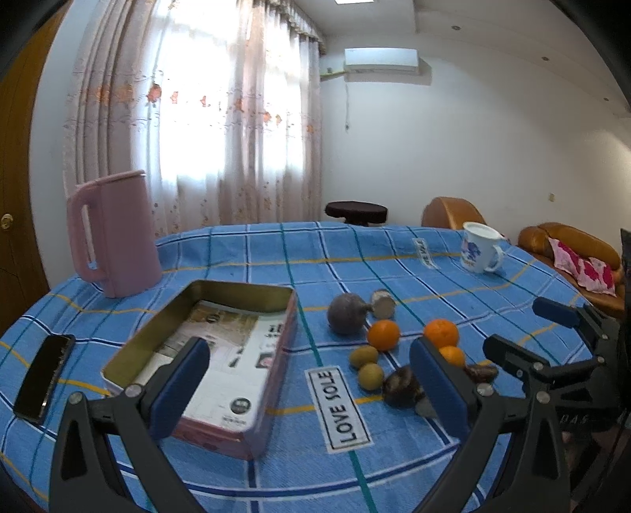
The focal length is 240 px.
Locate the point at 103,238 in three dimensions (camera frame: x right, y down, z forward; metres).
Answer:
(-0.344, -0.052, 0.292)

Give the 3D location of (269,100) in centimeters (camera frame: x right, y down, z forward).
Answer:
(-29.7, -130.7, 150.7)

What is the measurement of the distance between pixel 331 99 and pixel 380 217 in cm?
150.8

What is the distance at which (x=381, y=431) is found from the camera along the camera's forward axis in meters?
0.16

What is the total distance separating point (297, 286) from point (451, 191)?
2501 mm

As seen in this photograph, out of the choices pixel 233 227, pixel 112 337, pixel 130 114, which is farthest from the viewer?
pixel 130 114

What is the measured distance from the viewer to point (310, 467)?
13.4 centimetres

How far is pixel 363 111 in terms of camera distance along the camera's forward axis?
7.149ft

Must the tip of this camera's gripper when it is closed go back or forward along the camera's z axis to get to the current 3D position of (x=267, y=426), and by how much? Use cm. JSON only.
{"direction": "forward", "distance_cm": 2.5}

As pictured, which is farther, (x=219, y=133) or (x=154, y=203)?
(x=219, y=133)

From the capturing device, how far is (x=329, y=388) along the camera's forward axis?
0.681 ft

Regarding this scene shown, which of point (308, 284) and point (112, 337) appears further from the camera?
point (308, 284)

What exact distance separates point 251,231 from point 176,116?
94.7 centimetres

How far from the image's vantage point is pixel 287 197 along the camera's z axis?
2136 millimetres

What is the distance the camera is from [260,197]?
1.69 metres

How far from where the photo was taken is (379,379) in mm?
200

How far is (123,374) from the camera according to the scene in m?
0.17

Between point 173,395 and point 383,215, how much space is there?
2.25 m

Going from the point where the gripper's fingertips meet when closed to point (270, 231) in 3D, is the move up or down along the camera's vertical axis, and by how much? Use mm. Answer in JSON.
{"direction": "up", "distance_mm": 117}

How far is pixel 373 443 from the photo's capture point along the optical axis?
5.92 inches

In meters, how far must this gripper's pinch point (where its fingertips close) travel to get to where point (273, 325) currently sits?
0.17

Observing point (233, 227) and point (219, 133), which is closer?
point (233, 227)

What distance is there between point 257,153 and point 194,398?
1.66 meters

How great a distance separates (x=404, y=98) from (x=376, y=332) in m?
2.73

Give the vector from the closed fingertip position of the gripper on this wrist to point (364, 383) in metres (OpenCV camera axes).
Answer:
(0.052, 0.070, 0.071)

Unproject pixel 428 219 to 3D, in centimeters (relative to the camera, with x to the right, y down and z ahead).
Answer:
(100.3, -42.5, 181.8)

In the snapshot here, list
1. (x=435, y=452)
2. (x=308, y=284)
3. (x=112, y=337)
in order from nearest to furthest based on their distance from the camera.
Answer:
(x=435, y=452) < (x=112, y=337) < (x=308, y=284)
